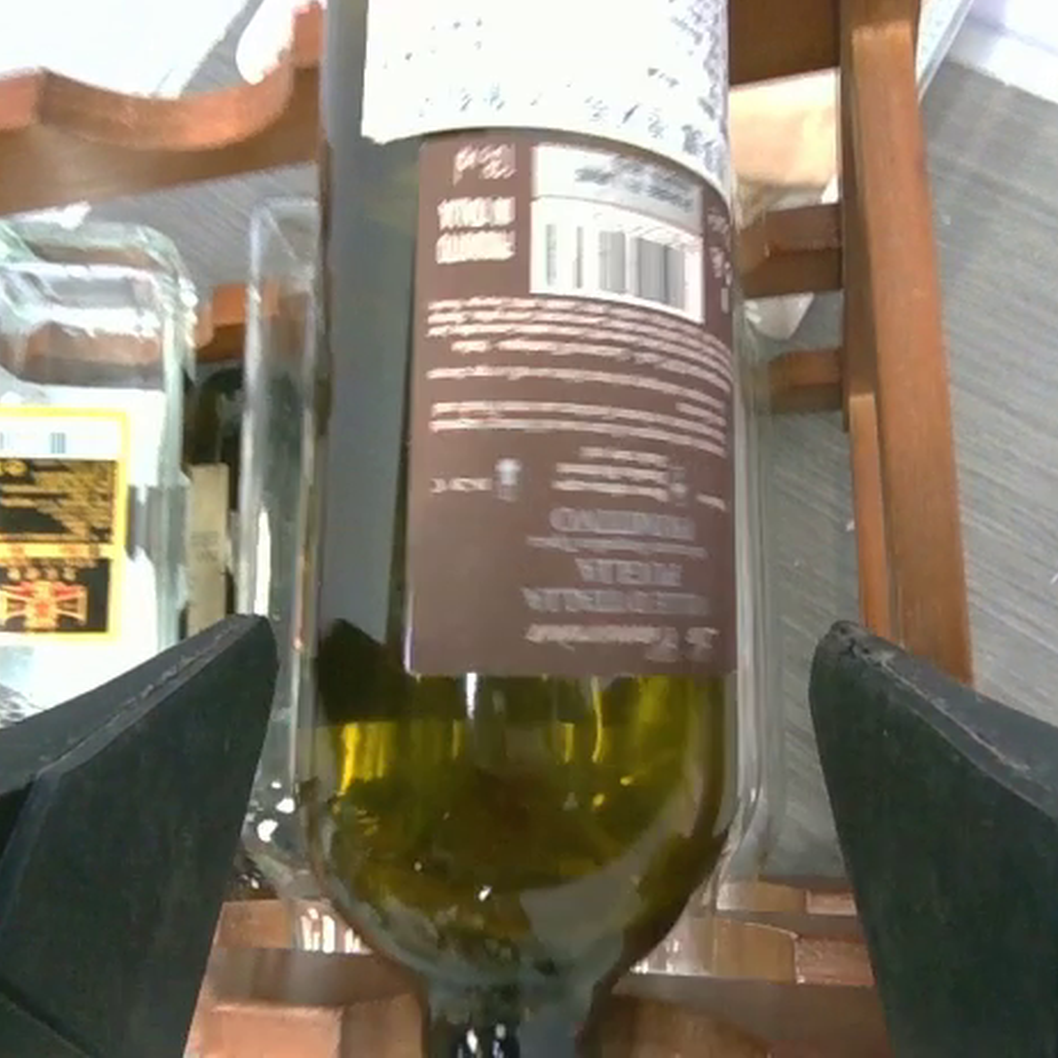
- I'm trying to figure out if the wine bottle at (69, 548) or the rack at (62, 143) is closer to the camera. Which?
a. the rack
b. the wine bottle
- a
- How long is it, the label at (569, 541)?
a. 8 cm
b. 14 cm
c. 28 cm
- a
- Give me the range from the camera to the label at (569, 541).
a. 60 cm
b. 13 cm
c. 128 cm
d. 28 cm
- b
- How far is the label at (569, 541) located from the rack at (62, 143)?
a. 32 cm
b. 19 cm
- b
